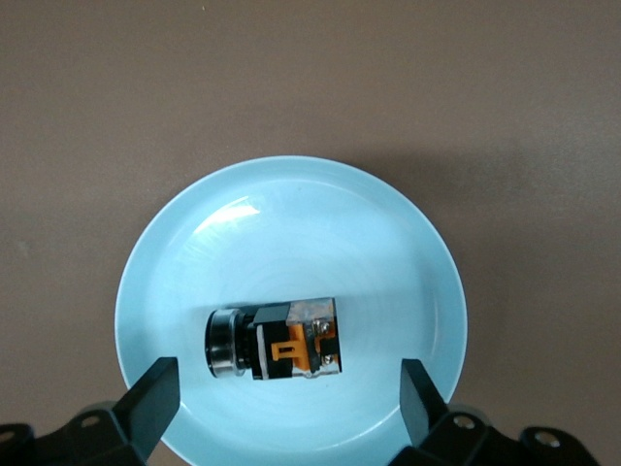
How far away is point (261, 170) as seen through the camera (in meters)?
0.192

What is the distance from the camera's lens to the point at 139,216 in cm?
21.0

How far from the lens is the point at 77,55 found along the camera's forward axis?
0.656 feet

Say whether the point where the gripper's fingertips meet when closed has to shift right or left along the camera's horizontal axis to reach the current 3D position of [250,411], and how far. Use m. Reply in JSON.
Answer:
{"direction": "left", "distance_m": 0.026}

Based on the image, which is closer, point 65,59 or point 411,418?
point 411,418

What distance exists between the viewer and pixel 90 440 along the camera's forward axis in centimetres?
9.6

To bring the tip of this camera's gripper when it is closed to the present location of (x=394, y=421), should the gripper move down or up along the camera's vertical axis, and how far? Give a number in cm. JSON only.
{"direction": "down", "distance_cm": 4.3}

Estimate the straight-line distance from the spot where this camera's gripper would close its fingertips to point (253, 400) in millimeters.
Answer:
68

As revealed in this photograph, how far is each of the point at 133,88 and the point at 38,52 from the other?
53mm

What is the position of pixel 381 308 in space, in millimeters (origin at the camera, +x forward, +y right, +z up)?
(210, 38, -40)

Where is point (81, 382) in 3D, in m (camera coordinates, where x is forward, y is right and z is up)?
(0.221, -0.137, -0.086)

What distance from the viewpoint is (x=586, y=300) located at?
215 millimetres

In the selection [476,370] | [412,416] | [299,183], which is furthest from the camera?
[476,370]

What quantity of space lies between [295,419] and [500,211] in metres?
0.167

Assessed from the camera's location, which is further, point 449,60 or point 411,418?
point 449,60

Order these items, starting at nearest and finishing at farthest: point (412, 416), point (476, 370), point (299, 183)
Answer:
point (412, 416) < point (299, 183) < point (476, 370)

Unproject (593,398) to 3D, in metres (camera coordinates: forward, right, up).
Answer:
(0.222, 0.166, -0.096)

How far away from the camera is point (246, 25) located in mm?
198

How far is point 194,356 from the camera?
21.4 cm

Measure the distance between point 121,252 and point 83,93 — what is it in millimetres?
89

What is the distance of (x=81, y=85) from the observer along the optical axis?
0.662ft

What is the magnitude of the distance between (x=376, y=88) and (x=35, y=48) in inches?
7.24

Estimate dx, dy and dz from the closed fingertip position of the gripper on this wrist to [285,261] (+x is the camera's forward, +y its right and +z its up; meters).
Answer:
(0.044, -0.005, 0.049)

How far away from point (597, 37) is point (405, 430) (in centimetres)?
23.7

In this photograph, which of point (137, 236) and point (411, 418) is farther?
point (137, 236)

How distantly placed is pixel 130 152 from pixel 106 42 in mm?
59

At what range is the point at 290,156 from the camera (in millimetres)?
189
